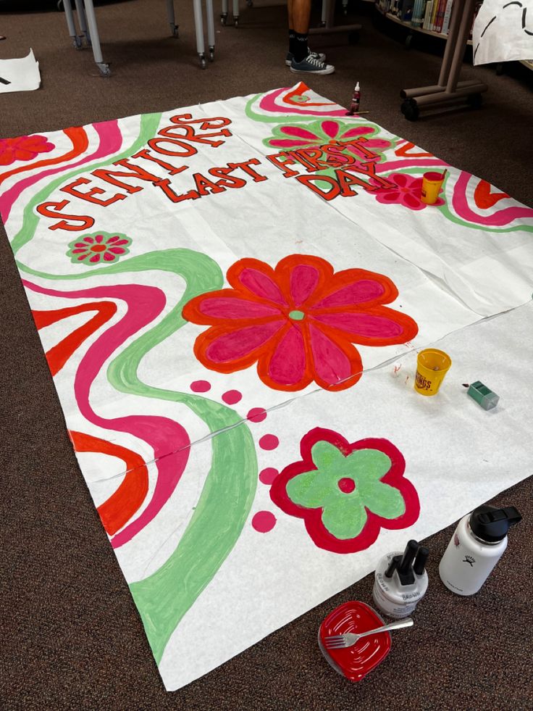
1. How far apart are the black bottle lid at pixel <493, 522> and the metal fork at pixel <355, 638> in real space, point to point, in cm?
I'd say 31.2 centimeters.
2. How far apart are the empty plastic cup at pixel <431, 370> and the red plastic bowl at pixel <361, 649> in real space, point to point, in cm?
I'd say 65.9 centimeters.
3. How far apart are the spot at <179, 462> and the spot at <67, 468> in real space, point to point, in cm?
I'd say 24.2 centimeters.
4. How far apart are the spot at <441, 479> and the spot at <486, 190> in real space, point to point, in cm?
I'd say 132.5 centimeters.
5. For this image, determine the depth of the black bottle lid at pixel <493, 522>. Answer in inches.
About 52.0 inches from the camera.
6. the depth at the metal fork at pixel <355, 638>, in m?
I'd estimate 1.355 meters.
